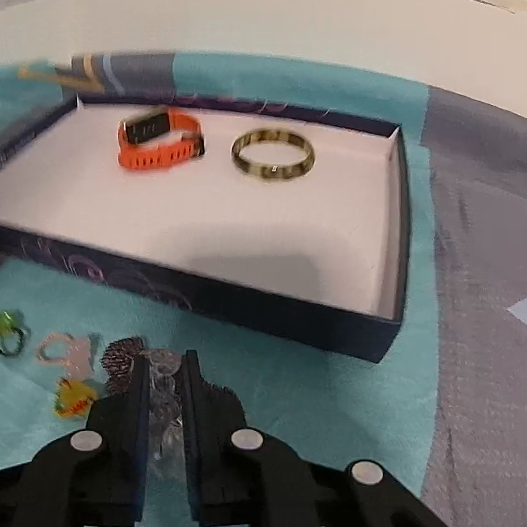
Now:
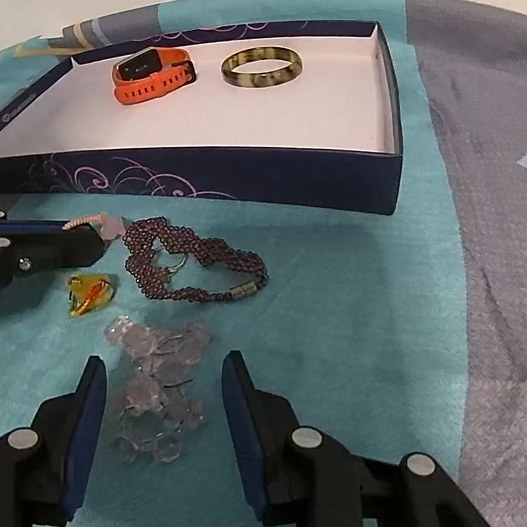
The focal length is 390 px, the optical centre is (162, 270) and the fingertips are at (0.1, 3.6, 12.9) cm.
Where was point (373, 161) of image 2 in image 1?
[368, 322]
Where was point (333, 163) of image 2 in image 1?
[328, 314]
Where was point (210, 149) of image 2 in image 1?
[209, 279]
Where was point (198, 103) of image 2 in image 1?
[203, 186]
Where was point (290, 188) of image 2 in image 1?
[285, 324]
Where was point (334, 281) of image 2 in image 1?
[314, 428]
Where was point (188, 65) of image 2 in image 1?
[198, 140]
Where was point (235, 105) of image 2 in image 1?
[239, 197]
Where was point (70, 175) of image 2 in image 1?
[65, 260]
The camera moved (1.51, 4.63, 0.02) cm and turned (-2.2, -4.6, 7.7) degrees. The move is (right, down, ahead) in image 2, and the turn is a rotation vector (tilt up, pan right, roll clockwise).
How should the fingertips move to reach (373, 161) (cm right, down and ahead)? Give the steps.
In image 1: (368, 322)
Lens distortion: too large to triangulate
Depth by eye ≈ 13.1 cm
Right of the camera ≈ 8.2 cm
Down from the camera ≈ -4.2 cm
From the fingertips = (right, down, depth) - fingertips = (8.2, -4.2, 13.1) - (0.1, 3.6, 12.9) = (8.1, -7.8, 0.2) cm
Between the fingers? no
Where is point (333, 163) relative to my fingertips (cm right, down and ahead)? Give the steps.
In image 1: (328, 314)
Lens distortion: too large to triangulate
Depth by eye ≈ 14.0 cm
Right of the camera ≈ 6.8 cm
Down from the camera ≈ -4.2 cm
From the fingertips = (right, down, depth) - fingertips = (6.8, -4.2, 14.0) - (0.1, 3.6, 12.9) = (6.7, -7.8, 1.1) cm
Between the fingers? no
